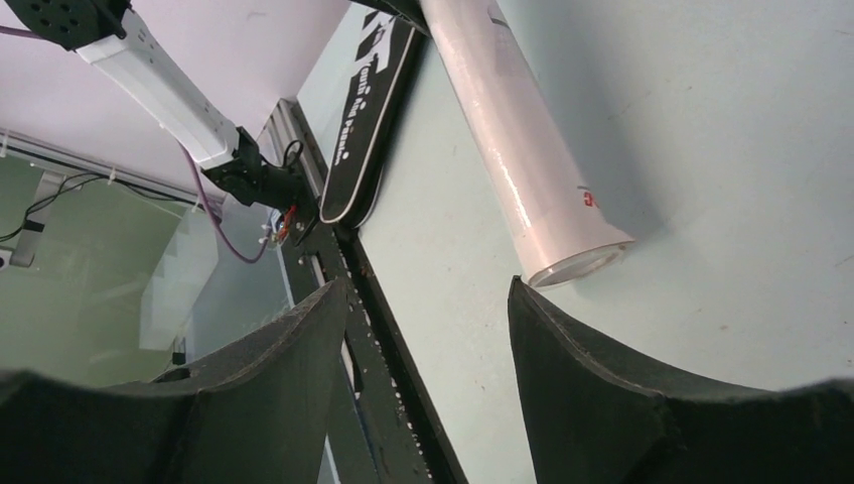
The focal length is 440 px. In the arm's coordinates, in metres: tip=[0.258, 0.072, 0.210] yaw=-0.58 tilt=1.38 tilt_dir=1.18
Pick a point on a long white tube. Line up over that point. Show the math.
Long white tube: at (567, 242)
Going straight down, the gripper lands at: (639, 356)
Offset right in the picture ≈ -0.008 m
Offset up in the picture ≈ 0.064 m
Picture right, in the arm's axes = (cos(yaw), sin(yaw)) = (cos(-0.58), sin(-0.58)) = (0.836, -0.548)
Picture up, in the arm's axes = (-sin(yaw), cos(yaw)) = (0.548, 0.836)
Move = offset right × picture right + offset up × picture up = -0.008 × (0.836, -0.548) + 0.064 × (0.548, 0.836) = (0.028, 0.058) m
Target = tip + move = (0.258, 0.072) + (0.028, 0.058) = (0.286, 0.130) m
Distance to move = √(0.028² + 0.058²) = 0.064 m
Lined up before moving (within 0.02 m)? 0.064 ≥ 0.02, so no
